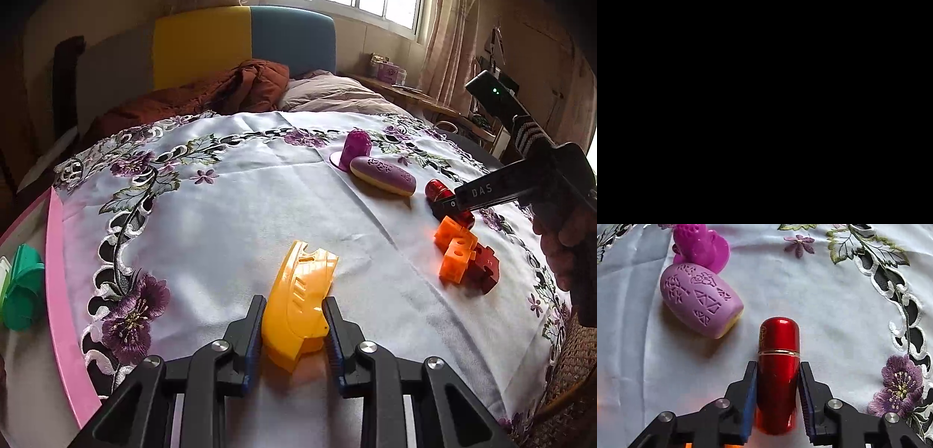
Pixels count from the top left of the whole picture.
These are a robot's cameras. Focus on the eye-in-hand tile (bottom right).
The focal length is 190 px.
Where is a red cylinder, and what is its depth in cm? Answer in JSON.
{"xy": [778, 373], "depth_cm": 10.3}
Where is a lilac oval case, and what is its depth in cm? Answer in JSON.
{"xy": [700, 301], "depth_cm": 11.6}
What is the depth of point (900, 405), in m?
0.112
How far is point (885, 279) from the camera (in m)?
0.154
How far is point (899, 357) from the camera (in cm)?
12.6
